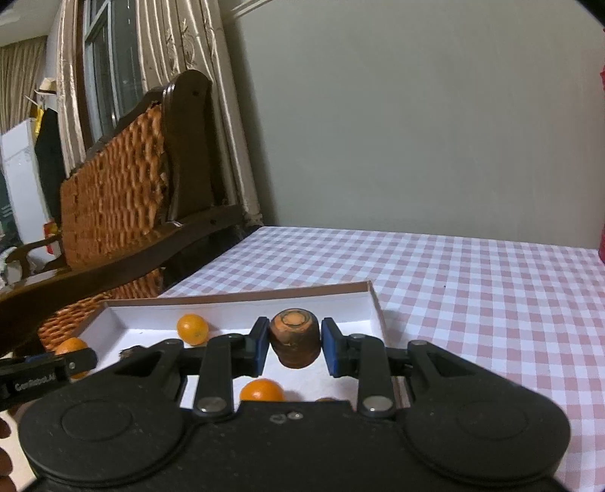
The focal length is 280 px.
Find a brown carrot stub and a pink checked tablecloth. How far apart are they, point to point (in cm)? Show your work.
Brown carrot stub: at (295, 343), depth: about 13.0 cm
Pink checked tablecloth: at (473, 288), depth: about 28.1 cm
Gap in the image plane: about 20.7 cm
Depth gap = 28.1 - 13.0 = 15.1 cm
Total distance = sqrt(gap in the image plane^2 + depth gap^2) = sqrt(20.7^2 + 15.1^2) = 25.6 cm
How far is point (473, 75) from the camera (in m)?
0.311
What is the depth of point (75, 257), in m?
1.136
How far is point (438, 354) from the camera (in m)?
0.078
